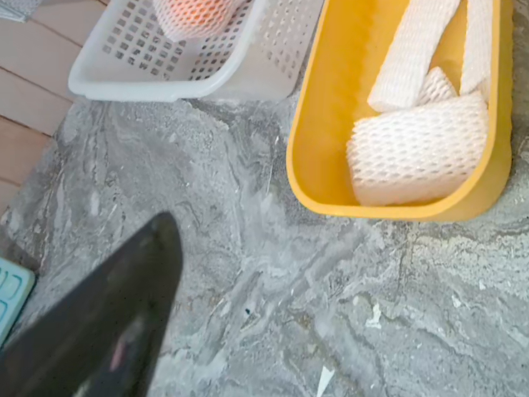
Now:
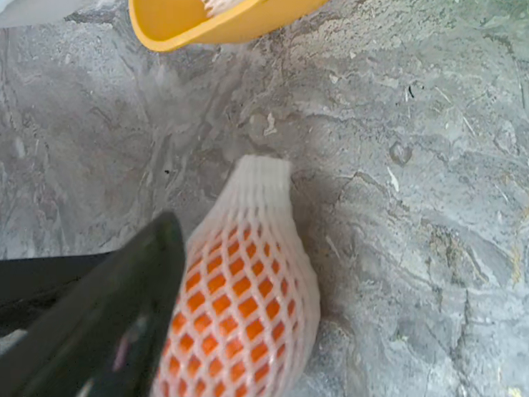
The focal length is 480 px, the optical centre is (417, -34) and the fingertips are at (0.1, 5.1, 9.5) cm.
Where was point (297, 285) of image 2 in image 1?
out of view
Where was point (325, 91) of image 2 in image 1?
[444, 310]
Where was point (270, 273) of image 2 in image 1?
out of view
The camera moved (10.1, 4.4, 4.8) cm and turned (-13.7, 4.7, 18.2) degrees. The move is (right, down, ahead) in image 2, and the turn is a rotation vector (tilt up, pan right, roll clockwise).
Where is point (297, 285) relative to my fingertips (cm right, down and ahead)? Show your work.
In image 1: out of view, so can't triangulate
Depth by eye: about 23.8 cm
Right of the camera: about -5.9 cm
Down from the camera: about 14.8 cm
From the fingertips = (right, down, depth) - fingertips = (-5.9, 14.8, 23.8) - (0.1, 5.1, 9.5) = (-6.0, 9.7, 14.3) cm
Between the fingers? no
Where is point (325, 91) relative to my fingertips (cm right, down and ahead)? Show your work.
In image 1: (444, 310)
Lens distortion: small
Without the rotation = (444, 310) rotated by (13.7, -4.7, -18.2) degrees = (480, 143)
Disparity in x = 480 - 325 = 155 px
Pixels from centre = 480 - 417 = 63 px
Depth = (focal length * move right - pixels from centre * move ahead) / disparity = (480 * 10.1 - 63 * 4.8) / 155 = (4848 - 302.4) / 155 = 4545.6 / 155 = 29.3 cm
Right of the camera: about -5.6 cm
Down from the camera: about 7.1 cm
From the fingertips = (right, down, depth) - fingertips = (-5.6, 7.1, 29.3) - (0.1, 5.1, 9.5) = (-5.7, 2.0, 19.8) cm
Between the fingers? no
